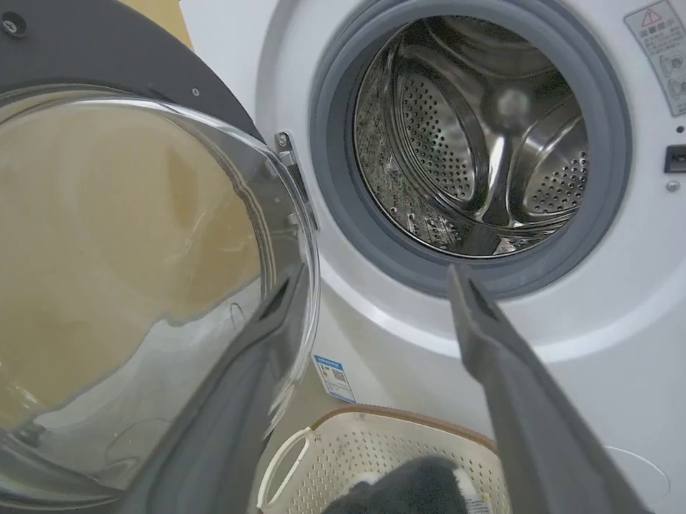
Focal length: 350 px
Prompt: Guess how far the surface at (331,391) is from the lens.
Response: About 71.3cm.

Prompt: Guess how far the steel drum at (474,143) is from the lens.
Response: About 67.2cm.

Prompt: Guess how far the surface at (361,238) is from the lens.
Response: About 47.1cm.

